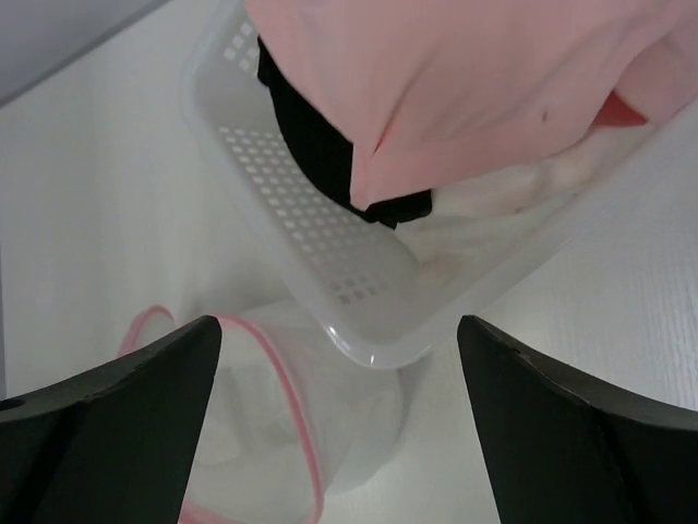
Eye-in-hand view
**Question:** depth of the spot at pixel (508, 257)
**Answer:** 7.8 inches

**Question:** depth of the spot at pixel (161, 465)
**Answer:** 4.0 inches

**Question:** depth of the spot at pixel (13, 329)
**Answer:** 24.4 inches

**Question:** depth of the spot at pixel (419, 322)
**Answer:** 8.8 inches

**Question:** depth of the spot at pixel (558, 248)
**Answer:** 7.4 inches

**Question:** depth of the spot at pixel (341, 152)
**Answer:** 10.9 inches

